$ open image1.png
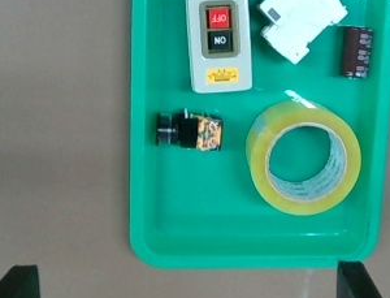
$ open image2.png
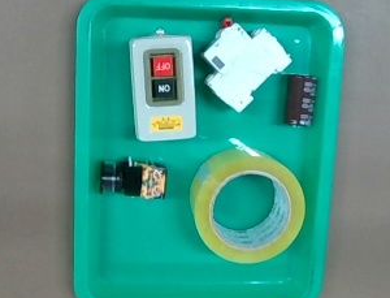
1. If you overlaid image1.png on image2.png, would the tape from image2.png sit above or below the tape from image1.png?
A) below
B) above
A
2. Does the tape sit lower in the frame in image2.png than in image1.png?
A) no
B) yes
B
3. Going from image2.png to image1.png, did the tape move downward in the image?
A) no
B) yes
A
